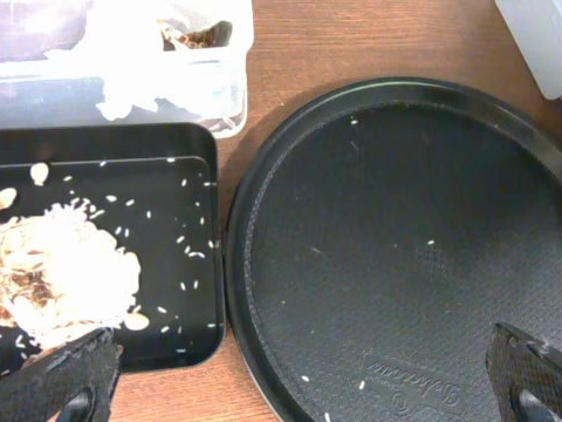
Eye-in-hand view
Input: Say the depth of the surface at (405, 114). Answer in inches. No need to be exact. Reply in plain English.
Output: The distance from the camera to the surface at (405, 114) is 15in.
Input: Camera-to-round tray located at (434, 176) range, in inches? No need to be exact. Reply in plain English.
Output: The range from the camera to the round tray located at (434, 176) is 14in.
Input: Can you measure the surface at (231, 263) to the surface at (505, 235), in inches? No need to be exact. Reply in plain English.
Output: Measured in 3D, the distance from the surface at (231, 263) to the surface at (505, 235) is 10in.
